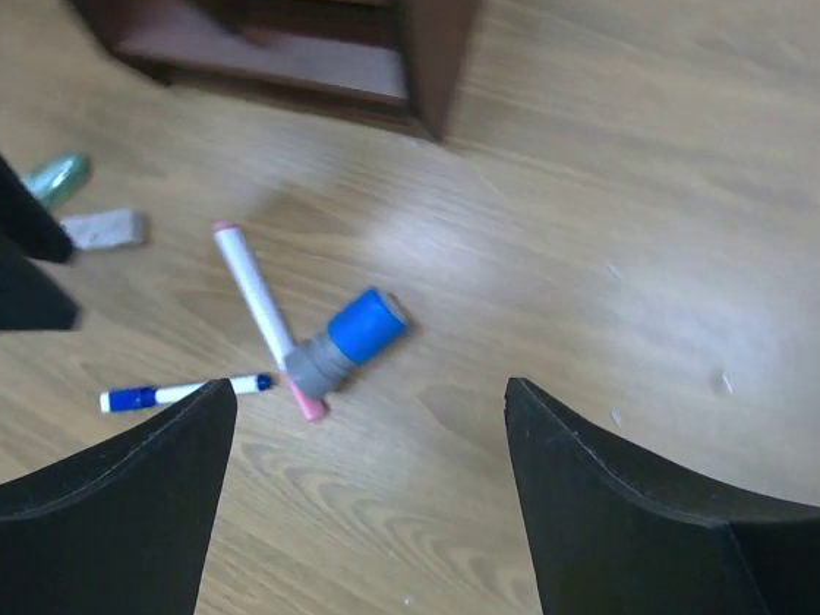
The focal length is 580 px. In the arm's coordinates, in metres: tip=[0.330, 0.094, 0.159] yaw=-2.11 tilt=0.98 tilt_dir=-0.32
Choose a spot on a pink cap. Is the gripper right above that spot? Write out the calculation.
Pink cap: pixel (314, 409)
Spot straight below the gripper: (467, 375)
Offset right in the image ≈ -0.080 m
Offset up in the image ≈ -0.018 m
Image right, in the arm's axes = (cos(yaw), sin(yaw)) = (cos(-2.11), sin(-2.11)) = (-0.513, -0.858)
Image up, in the arm's axes = (-sin(yaw), cos(yaw)) = (0.858, -0.513)
Move = offset right · image right + offset up · image up = -0.080 · (-0.513, -0.858) + (-0.018) · (0.858, -0.513) = (0.026, 0.078) m
Goal = tip + move = (0.330, 0.094) + (0.026, 0.078) = (0.356, 0.172) m
Length of the move = √(0.026² + 0.078²) = 0.082 m
Lined up (within 0.02 m)? 0.082 ≥ 0.02, so no
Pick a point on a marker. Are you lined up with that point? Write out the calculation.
Marker: pixel (144, 397)
Spot straight below the gripper: (467, 375)
Offset right in the image ≈ -0.189 m
Offset up in the image ≈ -0.014 m
Image right, in the arm's axes = (cos(yaw), sin(yaw)) = (cos(-2.11), sin(-2.11)) = (-0.513, -0.858)
Image up, in the arm's axes = (-sin(yaw), cos(yaw)) = (0.858, -0.513)
Move = offset right · image right + offset up · image up = -0.189 · (-0.513, -0.858) + (-0.014) · (0.858, -0.513) = (0.085, 0.169) m
Goal = tip + move = (0.330, 0.094) + (0.085, 0.169) = (0.415, 0.263) m
Length of the move = √(0.085² + 0.169²) = 0.189 m
Lined up (within 0.02 m)? 0.189 ≥ 0.02, so no
